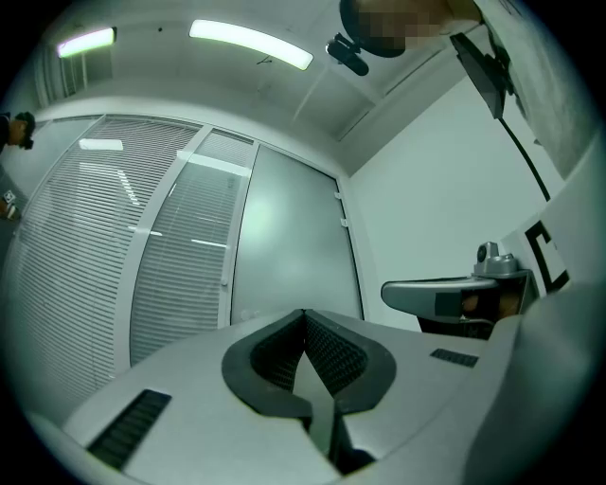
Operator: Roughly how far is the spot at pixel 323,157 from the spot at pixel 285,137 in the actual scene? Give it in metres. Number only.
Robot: 0.50
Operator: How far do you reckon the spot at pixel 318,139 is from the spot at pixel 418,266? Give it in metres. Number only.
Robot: 1.95
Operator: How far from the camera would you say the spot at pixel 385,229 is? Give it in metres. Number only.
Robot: 1.19
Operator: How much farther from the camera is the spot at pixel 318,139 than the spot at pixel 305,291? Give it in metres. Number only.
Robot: 0.96
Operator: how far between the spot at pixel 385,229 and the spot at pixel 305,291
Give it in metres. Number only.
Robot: 0.92
